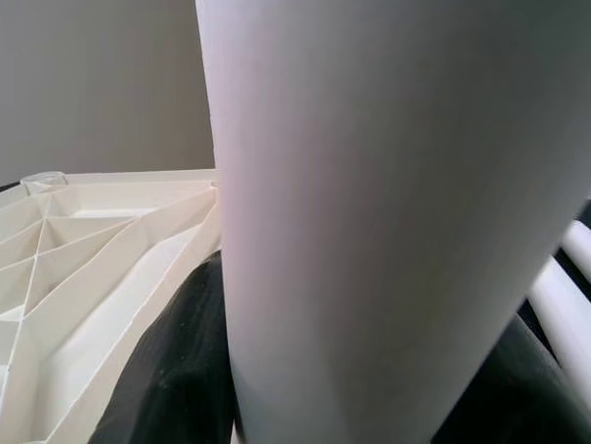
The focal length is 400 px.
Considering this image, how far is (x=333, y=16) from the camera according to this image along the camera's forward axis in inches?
1.65

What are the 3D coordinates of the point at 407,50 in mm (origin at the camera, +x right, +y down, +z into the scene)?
(12, -18, 42)

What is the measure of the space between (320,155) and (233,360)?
3.6 cm

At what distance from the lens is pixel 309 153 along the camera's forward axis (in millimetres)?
51

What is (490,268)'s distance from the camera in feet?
0.185

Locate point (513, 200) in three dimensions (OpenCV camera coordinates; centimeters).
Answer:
(2.8, -0.3, 5.1)

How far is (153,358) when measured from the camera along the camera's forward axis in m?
0.058

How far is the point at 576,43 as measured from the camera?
0.138 ft

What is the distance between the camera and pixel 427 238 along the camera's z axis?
2.07 inches

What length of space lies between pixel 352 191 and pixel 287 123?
1.2cm

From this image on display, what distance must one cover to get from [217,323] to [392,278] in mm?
29

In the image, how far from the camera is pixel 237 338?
6.1cm

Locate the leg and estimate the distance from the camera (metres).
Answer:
(388, 217), 0.051 metres

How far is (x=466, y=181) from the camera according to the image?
4.9 centimetres

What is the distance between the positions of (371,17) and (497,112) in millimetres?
18

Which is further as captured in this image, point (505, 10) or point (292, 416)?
point (292, 416)
